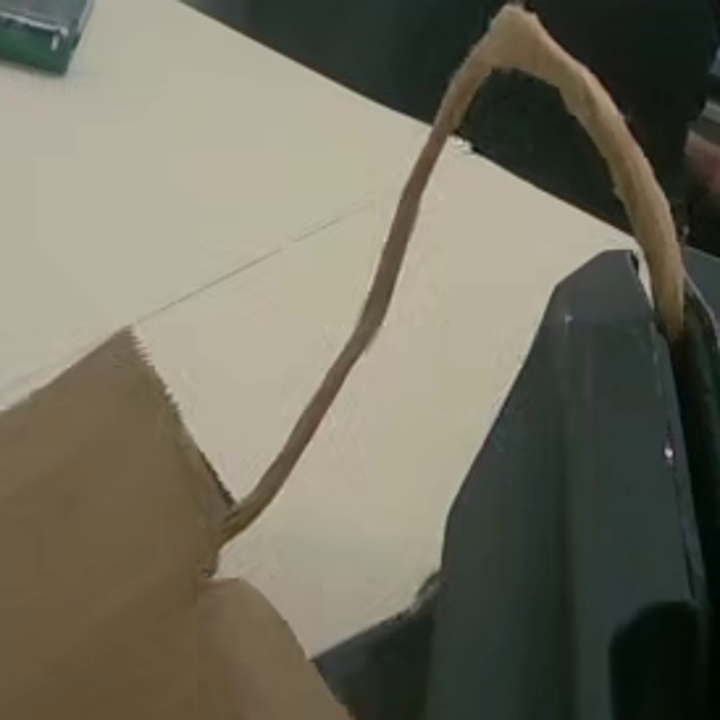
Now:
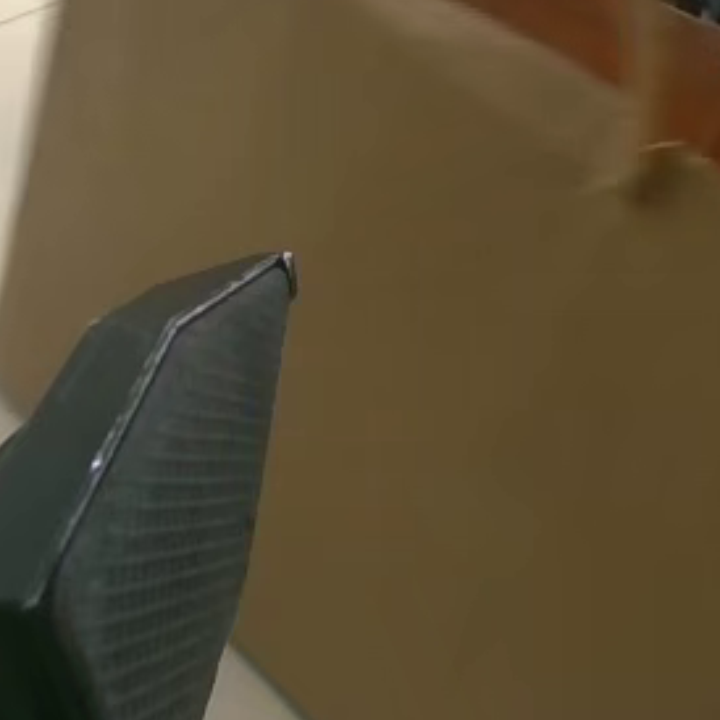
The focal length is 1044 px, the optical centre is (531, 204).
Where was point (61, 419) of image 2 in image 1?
on the gripper
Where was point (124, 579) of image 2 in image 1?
on the gripper
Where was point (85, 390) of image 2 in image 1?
on the gripper
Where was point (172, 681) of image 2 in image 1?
on the gripper
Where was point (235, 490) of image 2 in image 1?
on the gripper
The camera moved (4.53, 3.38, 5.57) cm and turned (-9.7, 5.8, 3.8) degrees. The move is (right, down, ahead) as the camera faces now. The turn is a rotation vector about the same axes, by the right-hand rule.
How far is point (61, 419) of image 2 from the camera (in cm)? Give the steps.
Match in image 1: it moves with the camera, so can't triangulate
Depth ~ 6.6 cm
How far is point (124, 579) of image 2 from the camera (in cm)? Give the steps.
Match in image 1: it moves with the camera, so can't triangulate
Depth ~ 6.3 cm
